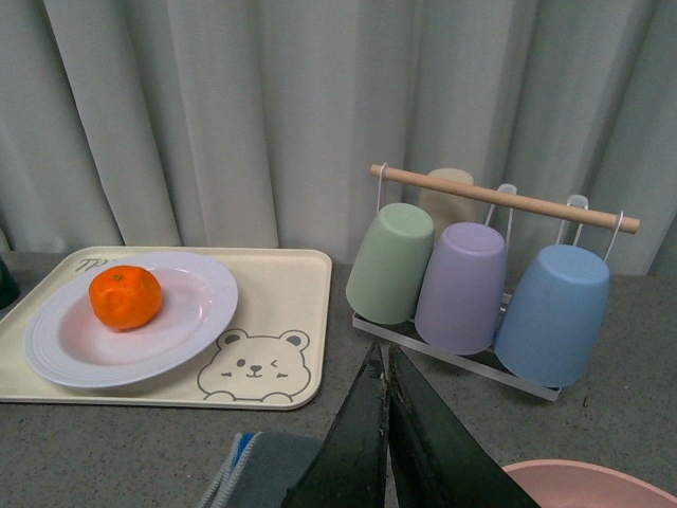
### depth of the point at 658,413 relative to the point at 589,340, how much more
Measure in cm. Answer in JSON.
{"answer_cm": 6.3}

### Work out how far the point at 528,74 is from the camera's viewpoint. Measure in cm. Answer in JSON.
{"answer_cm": 51.4}

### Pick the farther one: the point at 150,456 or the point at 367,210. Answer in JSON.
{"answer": "point at 367,210"}

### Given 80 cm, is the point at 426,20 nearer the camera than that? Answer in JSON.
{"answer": true}

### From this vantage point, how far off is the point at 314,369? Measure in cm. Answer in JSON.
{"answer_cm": 44.4}

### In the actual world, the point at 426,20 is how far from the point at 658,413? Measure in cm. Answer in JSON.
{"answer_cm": 47.3}

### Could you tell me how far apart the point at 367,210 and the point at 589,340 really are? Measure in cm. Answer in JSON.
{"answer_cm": 30.3}

